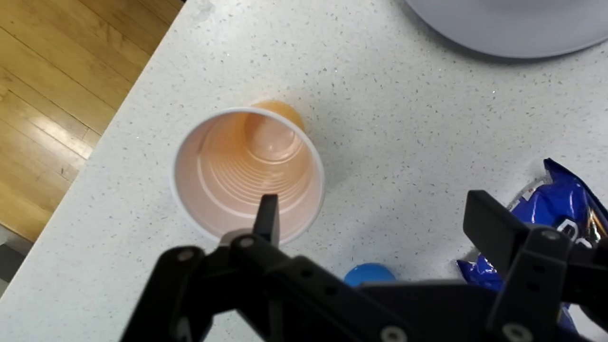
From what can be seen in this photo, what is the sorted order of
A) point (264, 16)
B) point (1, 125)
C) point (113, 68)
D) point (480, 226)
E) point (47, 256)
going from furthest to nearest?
point (1, 125), point (113, 68), point (47, 256), point (264, 16), point (480, 226)

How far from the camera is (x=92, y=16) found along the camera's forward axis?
109.4 centimetres

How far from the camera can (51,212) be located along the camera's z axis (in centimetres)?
135.6

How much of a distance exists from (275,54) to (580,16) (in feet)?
0.784

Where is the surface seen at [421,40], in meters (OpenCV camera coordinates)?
(0.094, -0.104, 0.284)

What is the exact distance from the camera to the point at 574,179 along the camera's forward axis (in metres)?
0.290

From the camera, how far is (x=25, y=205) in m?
1.348

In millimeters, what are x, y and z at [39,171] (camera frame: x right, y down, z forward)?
(-1002, 18, 1296)

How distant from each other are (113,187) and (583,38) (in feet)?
1.402

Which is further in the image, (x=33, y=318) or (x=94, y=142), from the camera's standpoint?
(x=94, y=142)

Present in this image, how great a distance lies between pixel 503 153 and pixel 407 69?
4.71 inches

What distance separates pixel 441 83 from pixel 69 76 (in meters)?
1.281

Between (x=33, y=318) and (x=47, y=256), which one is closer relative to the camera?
(x=47, y=256)

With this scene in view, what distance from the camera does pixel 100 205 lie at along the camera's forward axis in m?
0.349

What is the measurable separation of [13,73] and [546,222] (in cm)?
151.7

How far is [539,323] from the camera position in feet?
0.234

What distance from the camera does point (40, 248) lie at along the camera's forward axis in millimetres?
370

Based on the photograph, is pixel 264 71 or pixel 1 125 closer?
pixel 264 71

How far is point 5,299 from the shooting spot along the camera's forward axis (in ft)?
1.301

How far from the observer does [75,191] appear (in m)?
0.344

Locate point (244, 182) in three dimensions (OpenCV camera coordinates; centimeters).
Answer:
(-5.1, 1.2, 28.2)

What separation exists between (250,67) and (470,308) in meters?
0.258

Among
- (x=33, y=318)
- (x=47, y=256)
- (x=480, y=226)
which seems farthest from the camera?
(x=33, y=318)
